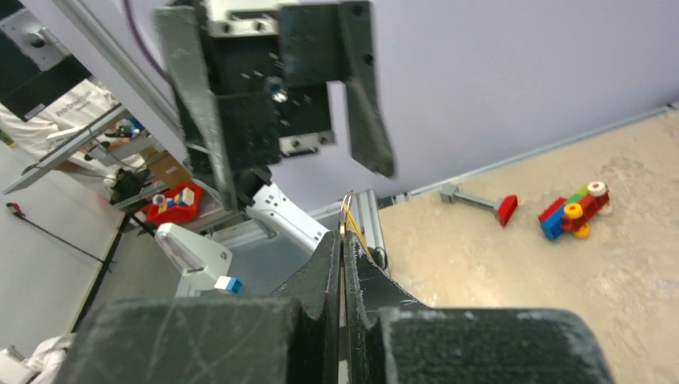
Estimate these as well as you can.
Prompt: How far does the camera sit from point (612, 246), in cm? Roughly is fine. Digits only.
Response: 60

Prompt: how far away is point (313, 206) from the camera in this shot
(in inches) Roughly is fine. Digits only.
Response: 38

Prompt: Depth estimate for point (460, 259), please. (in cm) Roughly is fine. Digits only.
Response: 70

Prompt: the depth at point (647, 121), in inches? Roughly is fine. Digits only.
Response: 29

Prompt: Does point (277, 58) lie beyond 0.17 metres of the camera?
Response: Yes

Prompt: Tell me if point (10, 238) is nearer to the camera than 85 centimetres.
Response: No

